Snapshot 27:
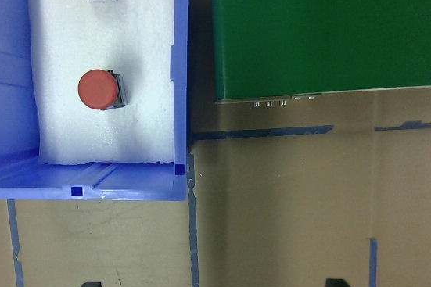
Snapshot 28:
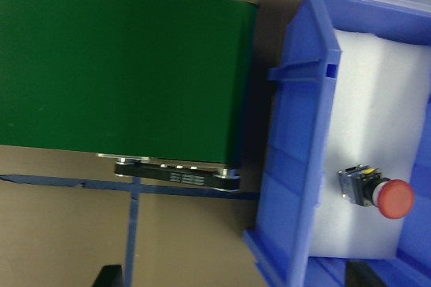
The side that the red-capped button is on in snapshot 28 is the right.
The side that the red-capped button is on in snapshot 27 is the left.
